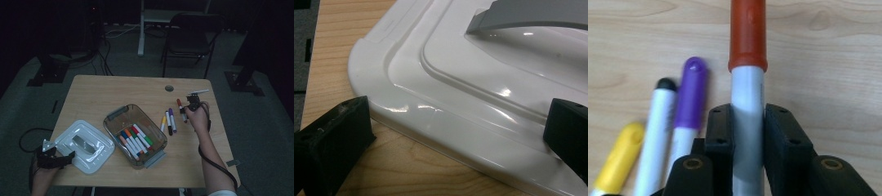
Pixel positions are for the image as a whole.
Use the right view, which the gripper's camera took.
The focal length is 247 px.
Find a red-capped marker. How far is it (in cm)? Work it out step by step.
Location: (747, 65)
Edges: (732, 115), (762, 115)
Span in the image = 762 - 732 = 30 px
True span ≈ 1.2 cm
Distance from the camera = focal length * true span / span in the image = 247 * 1.2 / 30 = 9.9 cm
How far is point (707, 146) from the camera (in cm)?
7.8
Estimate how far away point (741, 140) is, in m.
0.10
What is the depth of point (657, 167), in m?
0.15
